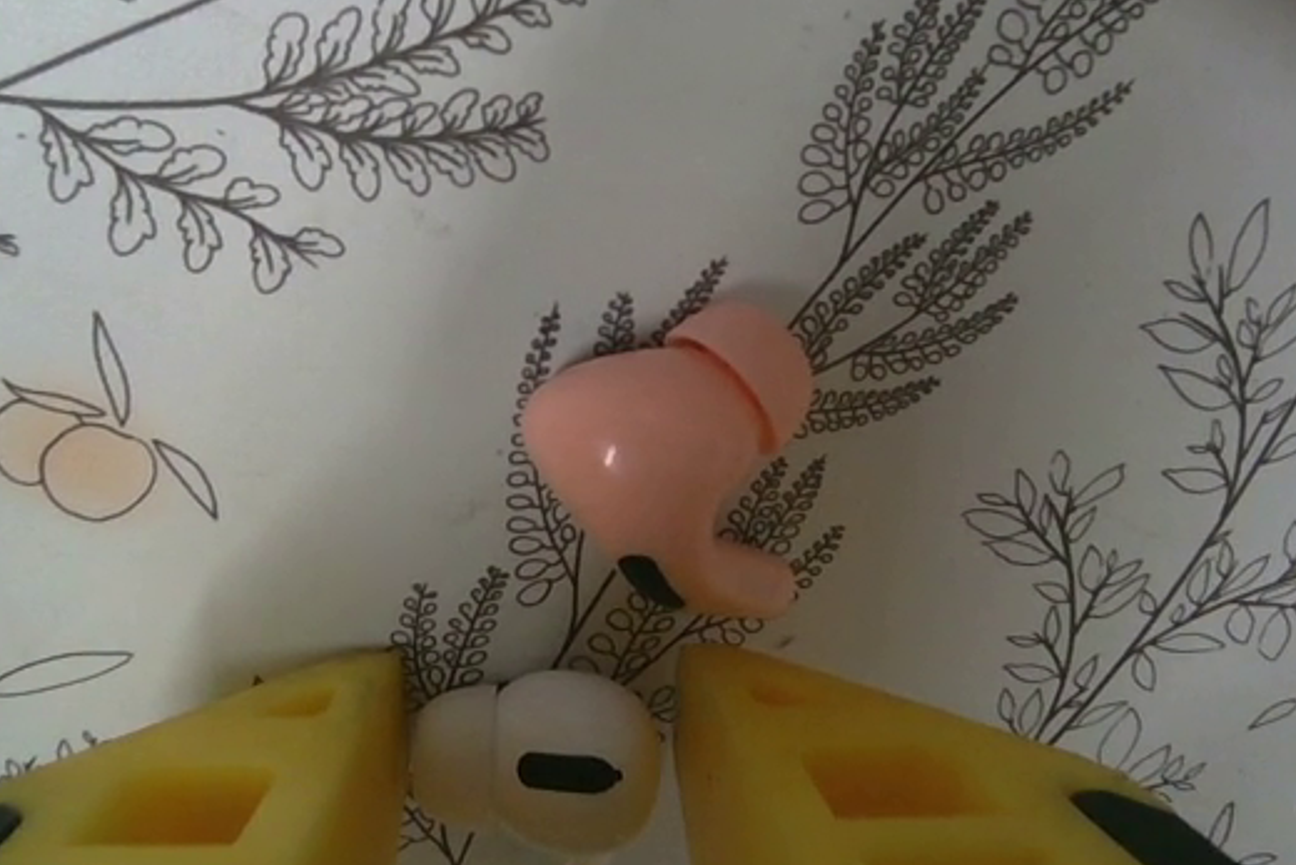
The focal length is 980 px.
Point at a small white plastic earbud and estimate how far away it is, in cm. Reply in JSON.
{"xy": [547, 759], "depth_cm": 8.6}
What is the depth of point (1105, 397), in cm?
8.8
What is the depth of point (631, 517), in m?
0.069
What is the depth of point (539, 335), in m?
0.079
